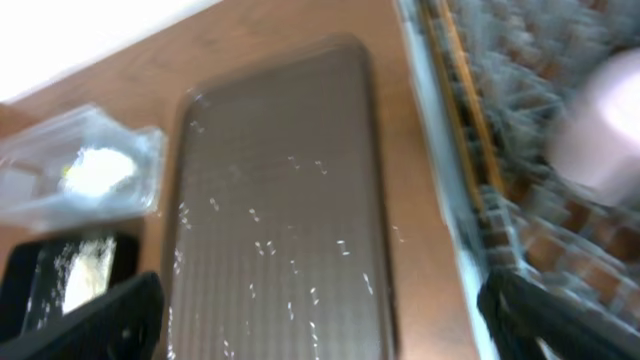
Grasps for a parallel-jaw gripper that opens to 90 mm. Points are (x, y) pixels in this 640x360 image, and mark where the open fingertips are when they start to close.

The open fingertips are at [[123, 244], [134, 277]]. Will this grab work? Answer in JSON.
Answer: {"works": false, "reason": "finger_hits_object"}

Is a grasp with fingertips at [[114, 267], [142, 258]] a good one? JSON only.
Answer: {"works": true}

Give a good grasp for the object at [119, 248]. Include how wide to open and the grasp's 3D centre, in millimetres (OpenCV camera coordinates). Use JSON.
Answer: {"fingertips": [[122, 228], [127, 287]], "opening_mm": 90, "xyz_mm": [-278, 113, 467]}

